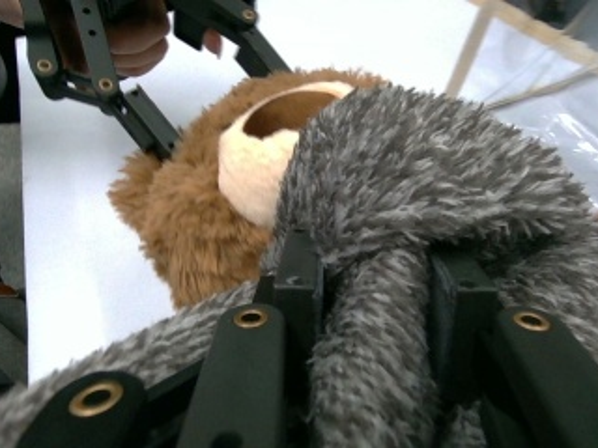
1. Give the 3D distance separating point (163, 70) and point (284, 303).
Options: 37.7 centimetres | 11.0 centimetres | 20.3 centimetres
37.7 centimetres
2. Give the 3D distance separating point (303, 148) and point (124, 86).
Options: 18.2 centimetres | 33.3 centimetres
33.3 centimetres
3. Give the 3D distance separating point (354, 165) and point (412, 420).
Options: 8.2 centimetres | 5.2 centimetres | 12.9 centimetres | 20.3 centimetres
5.2 centimetres
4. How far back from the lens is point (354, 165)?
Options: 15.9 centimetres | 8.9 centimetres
8.9 centimetres
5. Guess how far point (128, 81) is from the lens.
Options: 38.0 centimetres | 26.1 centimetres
38.0 centimetres
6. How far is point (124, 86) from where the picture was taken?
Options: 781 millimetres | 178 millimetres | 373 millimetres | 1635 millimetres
373 millimetres
